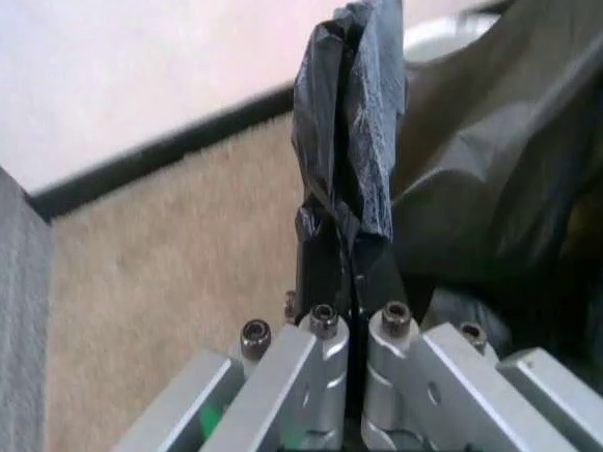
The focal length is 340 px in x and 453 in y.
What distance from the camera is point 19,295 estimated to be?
0.569 m

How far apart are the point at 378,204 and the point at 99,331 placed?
0.538 m

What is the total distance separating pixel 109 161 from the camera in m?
0.598

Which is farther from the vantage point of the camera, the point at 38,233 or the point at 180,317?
the point at 38,233

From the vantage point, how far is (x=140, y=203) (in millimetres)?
616

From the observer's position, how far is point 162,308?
0.525 meters

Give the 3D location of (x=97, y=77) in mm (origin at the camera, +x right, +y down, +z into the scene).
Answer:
(-304, -166, 502)

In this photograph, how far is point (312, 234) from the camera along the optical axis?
0.127 meters

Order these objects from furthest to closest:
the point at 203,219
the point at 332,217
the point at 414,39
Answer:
1. the point at 203,219
2. the point at 414,39
3. the point at 332,217

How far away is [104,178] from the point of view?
23.96 inches

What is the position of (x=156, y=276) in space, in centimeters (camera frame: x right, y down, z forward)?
(-23.6, 6.1, 55.1)

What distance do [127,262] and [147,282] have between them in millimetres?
53

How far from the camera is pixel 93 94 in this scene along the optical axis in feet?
1.695

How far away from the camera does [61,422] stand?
0.465m

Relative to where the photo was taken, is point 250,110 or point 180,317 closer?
point 180,317

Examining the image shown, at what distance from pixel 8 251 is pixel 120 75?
335mm

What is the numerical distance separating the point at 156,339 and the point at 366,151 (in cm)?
47.6

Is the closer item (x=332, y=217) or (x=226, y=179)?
(x=332, y=217)

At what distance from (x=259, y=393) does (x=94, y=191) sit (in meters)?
0.661

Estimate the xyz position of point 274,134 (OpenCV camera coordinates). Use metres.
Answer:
(-0.051, -0.136, 0.661)

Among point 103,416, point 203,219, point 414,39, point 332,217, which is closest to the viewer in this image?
point 332,217

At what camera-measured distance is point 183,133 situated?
618mm

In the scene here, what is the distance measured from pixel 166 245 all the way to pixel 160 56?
0.227 m
